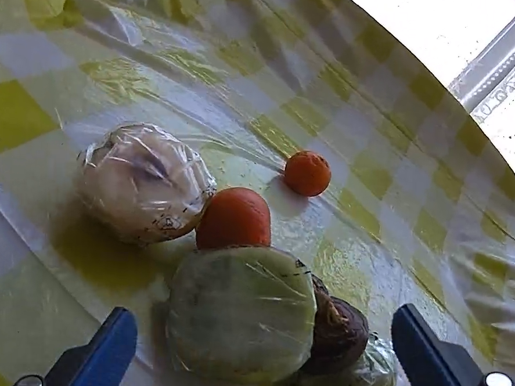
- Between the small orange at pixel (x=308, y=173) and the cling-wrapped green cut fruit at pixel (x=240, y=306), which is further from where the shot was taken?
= small orange
